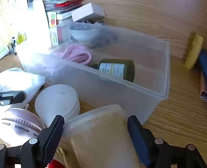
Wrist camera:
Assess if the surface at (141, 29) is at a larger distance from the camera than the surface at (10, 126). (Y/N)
Y
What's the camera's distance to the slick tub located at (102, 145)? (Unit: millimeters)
85
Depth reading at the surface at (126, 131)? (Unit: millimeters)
98
